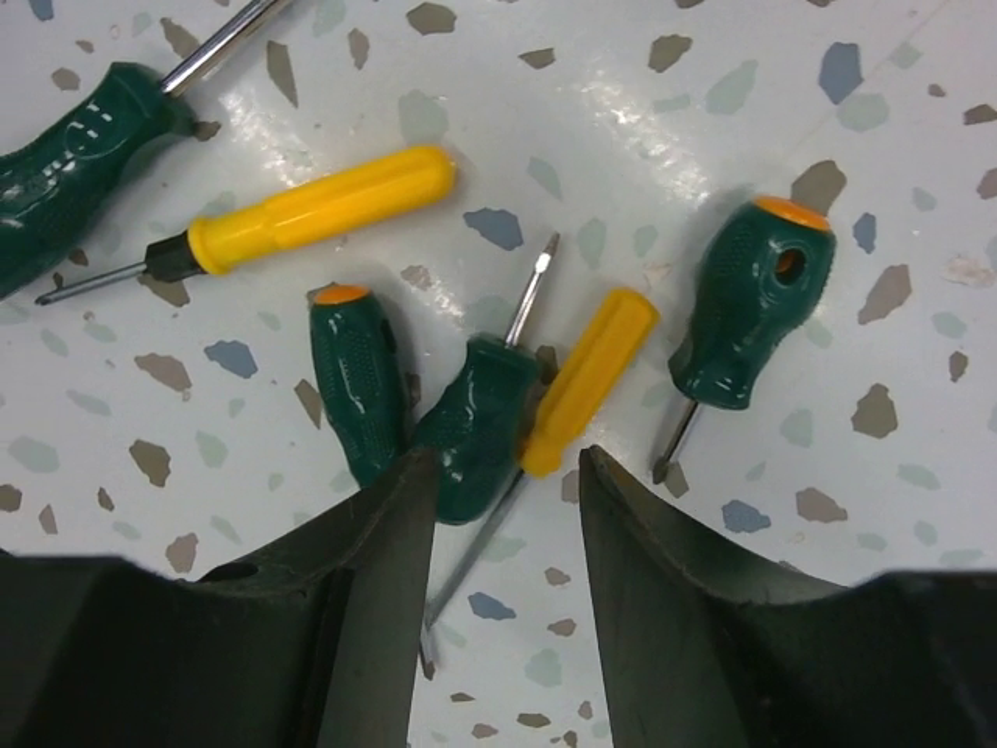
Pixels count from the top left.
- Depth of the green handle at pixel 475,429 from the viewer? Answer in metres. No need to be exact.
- Estimated at 0.19 metres.
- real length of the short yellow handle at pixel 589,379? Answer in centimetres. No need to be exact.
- That's around 7 centimetres.
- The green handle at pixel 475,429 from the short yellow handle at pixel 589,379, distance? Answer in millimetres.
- roughly 38 millimetres
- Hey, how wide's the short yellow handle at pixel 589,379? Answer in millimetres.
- Approximately 17 millimetres.
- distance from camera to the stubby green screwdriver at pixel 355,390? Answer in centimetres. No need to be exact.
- Its depth is about 19 centimetres.
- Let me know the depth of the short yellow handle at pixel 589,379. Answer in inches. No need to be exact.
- Estimated at 7 inches.
